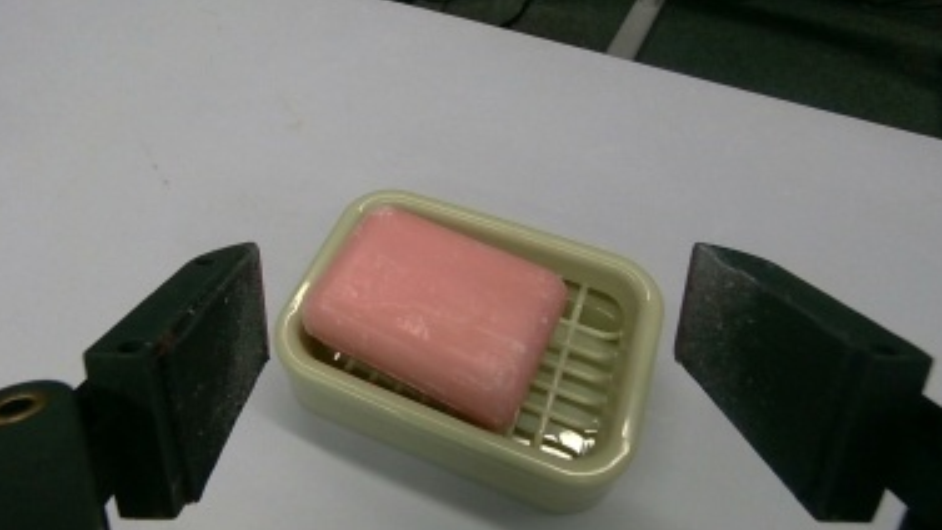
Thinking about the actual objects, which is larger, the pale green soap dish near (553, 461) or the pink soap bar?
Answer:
the pale green soap dish
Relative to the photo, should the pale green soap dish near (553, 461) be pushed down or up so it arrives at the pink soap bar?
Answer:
up
